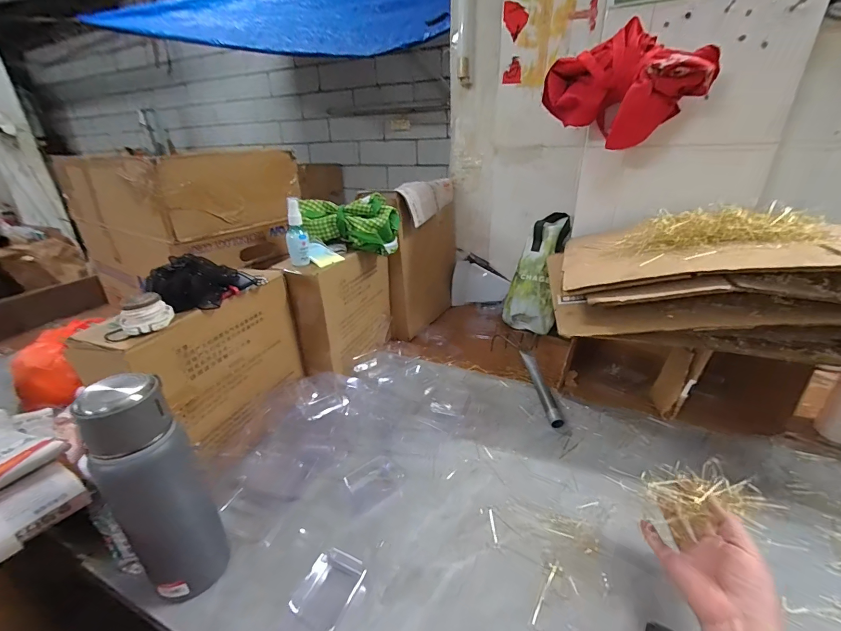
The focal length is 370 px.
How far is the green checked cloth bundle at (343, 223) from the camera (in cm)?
77.6
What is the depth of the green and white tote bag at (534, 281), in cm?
98.4
